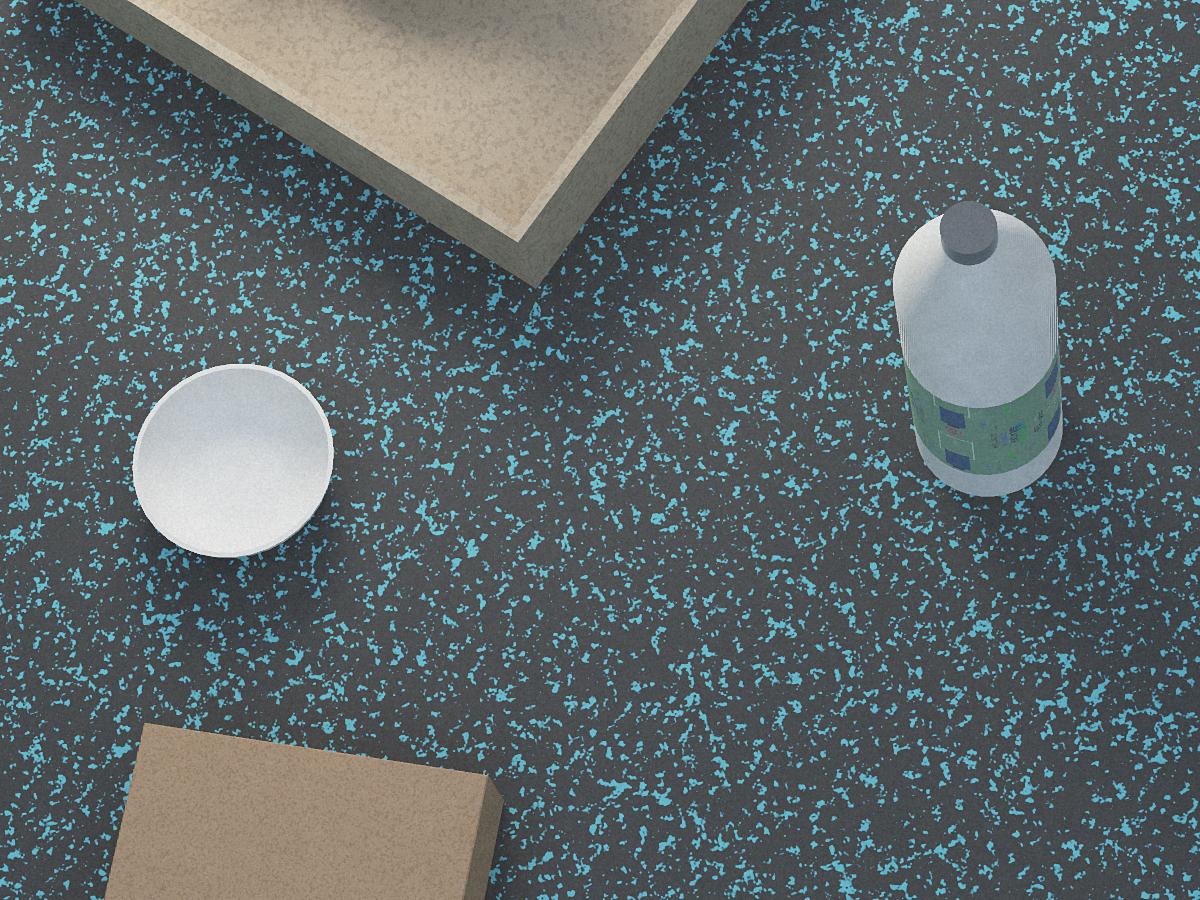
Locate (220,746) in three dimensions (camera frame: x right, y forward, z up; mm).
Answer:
(-220, 2221, -172)

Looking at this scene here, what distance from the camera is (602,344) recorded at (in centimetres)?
233.8

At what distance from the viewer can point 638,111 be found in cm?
234.1

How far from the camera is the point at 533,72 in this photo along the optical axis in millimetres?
2402

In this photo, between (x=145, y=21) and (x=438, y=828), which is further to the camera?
(x=145, y=21)

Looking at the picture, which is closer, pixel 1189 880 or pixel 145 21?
pixel 1189 880

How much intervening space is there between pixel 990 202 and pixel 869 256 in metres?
0.08

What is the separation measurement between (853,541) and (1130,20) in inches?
14.79

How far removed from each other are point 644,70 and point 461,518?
29.2 cm

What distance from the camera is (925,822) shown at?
7.265 ft

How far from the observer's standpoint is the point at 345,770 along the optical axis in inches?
86.87

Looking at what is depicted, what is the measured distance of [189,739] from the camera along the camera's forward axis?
2225mm

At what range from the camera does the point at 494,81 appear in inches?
94.62

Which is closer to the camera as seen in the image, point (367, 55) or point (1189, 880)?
point (1189, 880)

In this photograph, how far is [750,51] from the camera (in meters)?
2.39

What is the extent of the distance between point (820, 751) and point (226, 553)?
0.37 meters

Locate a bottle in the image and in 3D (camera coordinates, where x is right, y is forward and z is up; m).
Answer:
(981, 349), at (0.204, 2.052, 0.054)

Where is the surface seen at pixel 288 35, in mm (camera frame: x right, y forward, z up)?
(-198, 2433, 263)
